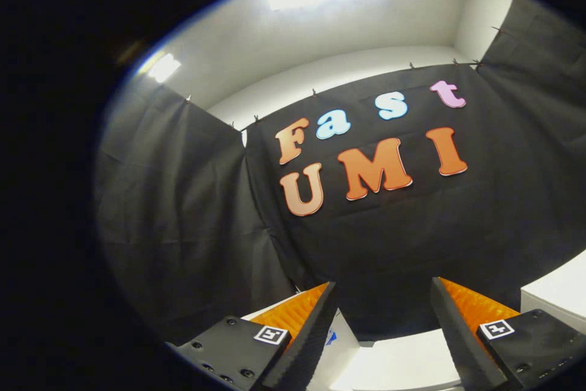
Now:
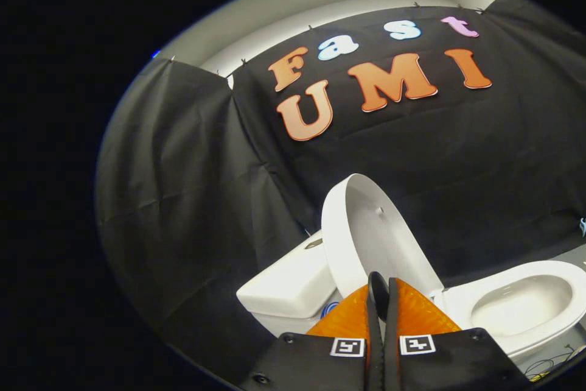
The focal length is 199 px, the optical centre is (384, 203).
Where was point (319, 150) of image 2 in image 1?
[311, 225]
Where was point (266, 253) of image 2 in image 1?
[260, 298]
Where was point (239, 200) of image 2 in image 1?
[243, 253]
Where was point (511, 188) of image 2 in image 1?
[476, 267]
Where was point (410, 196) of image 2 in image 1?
[381, 272]
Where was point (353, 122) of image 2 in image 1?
[340, 206]
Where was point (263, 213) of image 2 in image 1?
[262, 267]
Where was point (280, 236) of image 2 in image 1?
[273, 288]
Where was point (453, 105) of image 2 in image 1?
[426, 194]
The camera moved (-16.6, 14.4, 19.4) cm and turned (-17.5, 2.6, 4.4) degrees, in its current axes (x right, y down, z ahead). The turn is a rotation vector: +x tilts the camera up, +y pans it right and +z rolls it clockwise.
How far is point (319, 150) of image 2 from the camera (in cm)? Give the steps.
Match in image 1: (311, 225)
Lens distortion: too large to triangulate
Depth ≈ 92.6 cm
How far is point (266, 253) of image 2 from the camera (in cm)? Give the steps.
Match in image 1: (260, 298)
Lens distortion: too large to triangulate
Depth ≈ 91.1 cm
